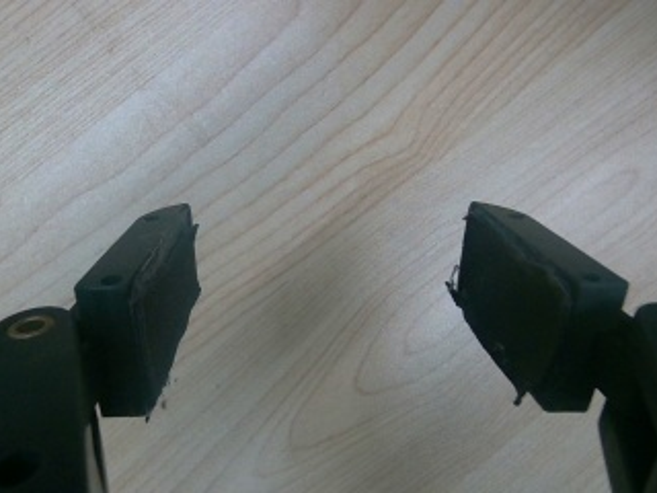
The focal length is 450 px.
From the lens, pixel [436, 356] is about 15.8 cm away.
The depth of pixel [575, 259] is 8.0 cm.
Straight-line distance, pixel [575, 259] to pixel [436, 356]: 8.6 cm.
